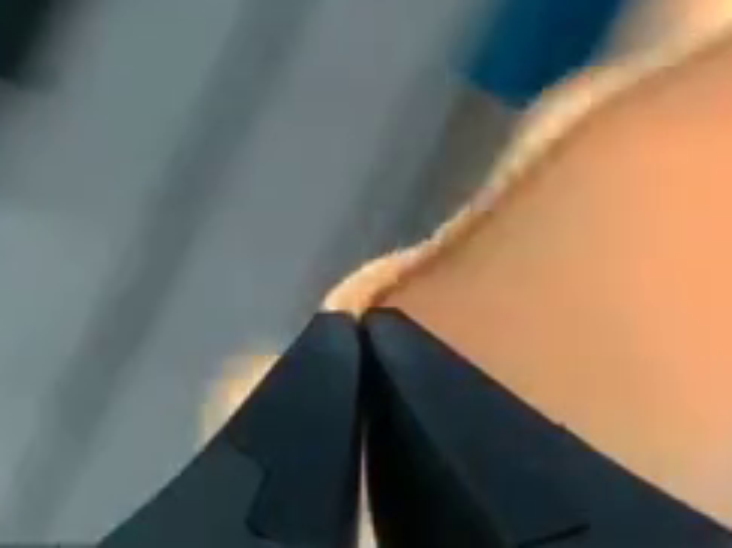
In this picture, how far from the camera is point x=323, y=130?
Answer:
roughly 1.9 m
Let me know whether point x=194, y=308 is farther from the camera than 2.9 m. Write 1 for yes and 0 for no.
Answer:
0
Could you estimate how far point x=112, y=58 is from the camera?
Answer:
roughly 2.5 m
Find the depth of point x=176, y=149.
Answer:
roughly 2.2 m
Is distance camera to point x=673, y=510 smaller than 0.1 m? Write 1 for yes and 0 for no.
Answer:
1
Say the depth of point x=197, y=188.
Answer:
roughly 2.1 m
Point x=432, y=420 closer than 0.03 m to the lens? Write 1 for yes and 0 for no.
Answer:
0
